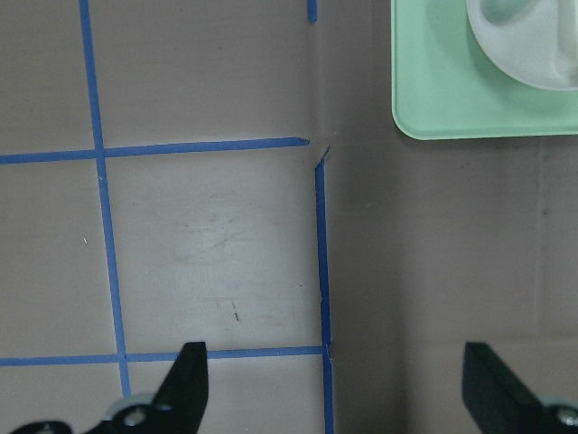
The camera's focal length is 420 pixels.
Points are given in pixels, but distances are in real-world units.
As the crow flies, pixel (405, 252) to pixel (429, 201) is 6.3 cm.
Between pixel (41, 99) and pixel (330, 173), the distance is 32.7 cm.
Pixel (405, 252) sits 47.6 cm from the camera.
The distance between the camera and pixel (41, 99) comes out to 46.0 cm.
